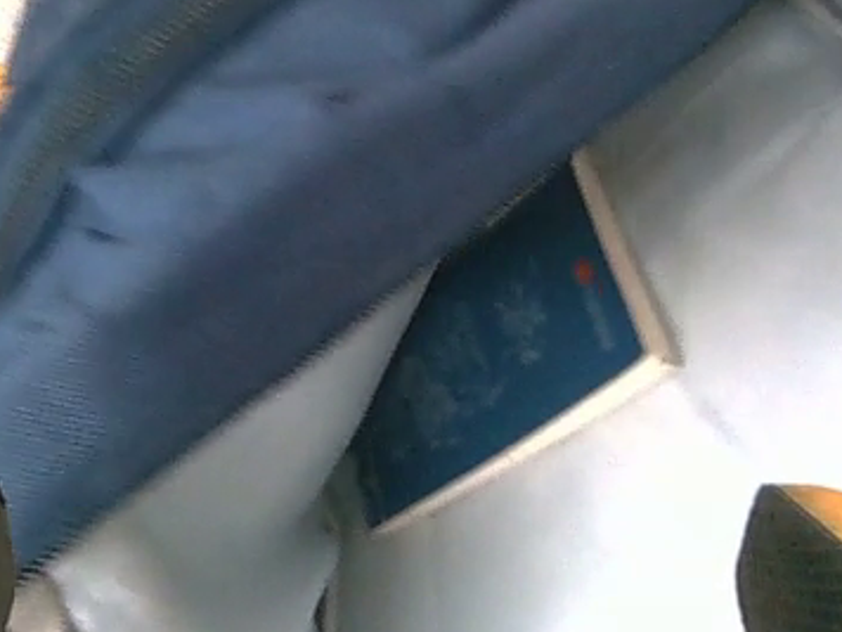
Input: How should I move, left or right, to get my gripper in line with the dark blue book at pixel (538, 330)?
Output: Right.
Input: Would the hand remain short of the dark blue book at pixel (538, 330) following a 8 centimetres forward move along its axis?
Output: Yes.
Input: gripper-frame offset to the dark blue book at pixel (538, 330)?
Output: 5.3 centimetres right, 10.2 centimetres down, 18.1 centimetres forward.
